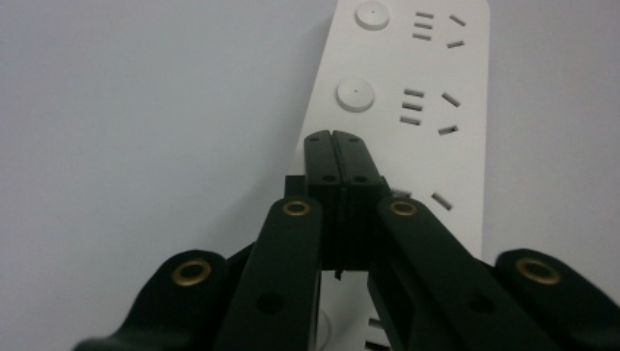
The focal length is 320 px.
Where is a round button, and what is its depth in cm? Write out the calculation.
Location: (356, 94)
Edges: (337, 95), (373, 95)
Apparent size = 373 - 337 = 36 px
Real size ≈ 1.5 cm
Depth = focal length * real size / apparent size = 320 * 1.5 / 36 = 13.3 cm
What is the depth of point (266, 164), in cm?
14.7
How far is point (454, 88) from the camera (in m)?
0.131
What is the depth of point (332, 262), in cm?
8.7
